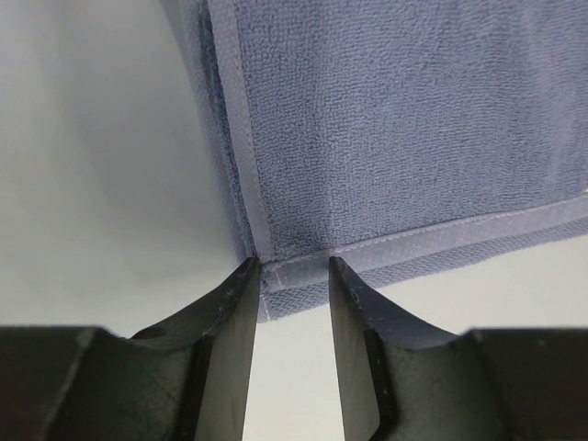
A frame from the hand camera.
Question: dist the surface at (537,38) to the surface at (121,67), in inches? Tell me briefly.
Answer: As the crow flies, the surface at (537,38) to the surface at (121,67) is 6.1 in.

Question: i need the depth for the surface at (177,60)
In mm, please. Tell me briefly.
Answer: Looking through the camera, the surface at (177,60) is about 117 mm away.

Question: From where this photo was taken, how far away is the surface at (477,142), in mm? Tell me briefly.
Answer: Looking through the camera, the surface at (477,142) is about 156 mm away.

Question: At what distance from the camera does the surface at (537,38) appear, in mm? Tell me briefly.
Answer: The distance from the camera to the surface at (537,38) is 142 mm.

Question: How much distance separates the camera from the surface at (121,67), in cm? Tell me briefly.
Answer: The surface at (121,67) has a depth from the camera of 11.3 cm.

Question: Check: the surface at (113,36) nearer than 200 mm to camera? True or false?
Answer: true

